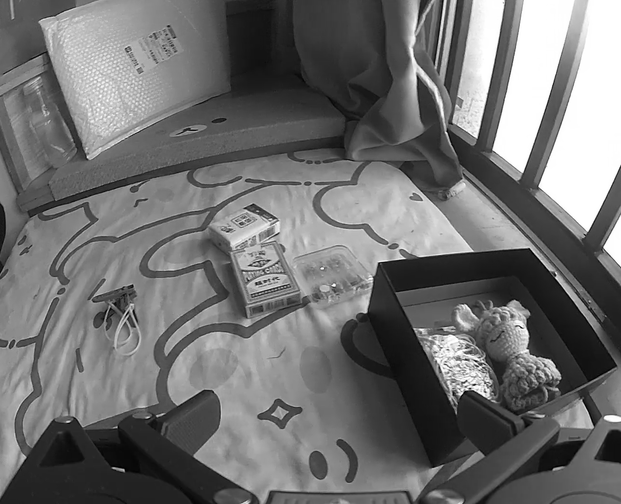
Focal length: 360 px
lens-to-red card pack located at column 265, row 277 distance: 37.7 cm.
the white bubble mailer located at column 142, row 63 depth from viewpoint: 59.0 cm.
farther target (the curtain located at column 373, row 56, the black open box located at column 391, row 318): The curtain.
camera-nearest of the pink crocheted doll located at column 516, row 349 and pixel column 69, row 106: The pink crocheted doll located at column 516, row 349.
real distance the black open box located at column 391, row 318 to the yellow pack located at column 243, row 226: 21.7 cm.
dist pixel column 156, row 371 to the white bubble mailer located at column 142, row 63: 60.2 cm.
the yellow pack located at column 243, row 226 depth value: 43.2 cm.
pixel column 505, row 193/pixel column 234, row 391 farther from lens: Pixel column 505, row 193.
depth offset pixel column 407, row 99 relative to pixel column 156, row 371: 23.4 cm.
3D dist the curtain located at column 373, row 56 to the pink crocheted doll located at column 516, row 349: 55.8 cm.
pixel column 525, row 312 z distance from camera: 32.8 cm.
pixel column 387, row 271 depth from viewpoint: 33.0 cm.
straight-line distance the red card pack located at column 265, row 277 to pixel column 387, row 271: 12.8 cm.
